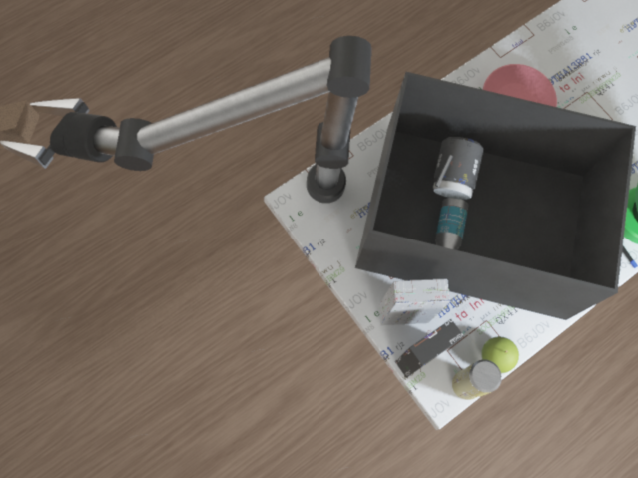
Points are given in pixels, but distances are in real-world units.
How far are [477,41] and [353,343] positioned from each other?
1026 millimetres

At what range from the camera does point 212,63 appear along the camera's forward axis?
88.92 inches

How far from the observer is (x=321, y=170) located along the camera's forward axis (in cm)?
133.6

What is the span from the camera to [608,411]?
6.606 feet

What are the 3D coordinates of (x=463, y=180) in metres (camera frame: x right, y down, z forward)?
(0.257, -0.105, 1.341)

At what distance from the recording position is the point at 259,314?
2037 millimetres

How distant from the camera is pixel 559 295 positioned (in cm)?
127.2

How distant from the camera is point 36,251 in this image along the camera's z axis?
2.054 metres

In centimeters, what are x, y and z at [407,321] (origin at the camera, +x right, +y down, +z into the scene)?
(15.9, 14.8, 135.6)

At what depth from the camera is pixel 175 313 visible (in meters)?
2.025

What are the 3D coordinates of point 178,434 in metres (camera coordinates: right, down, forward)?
(-0.360, 0.500, 1.932)

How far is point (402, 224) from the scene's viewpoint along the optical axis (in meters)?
1.436

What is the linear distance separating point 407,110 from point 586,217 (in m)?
0.387

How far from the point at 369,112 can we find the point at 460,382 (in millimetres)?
1140

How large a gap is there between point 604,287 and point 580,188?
343 millimetres

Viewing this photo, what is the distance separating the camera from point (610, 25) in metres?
1.600
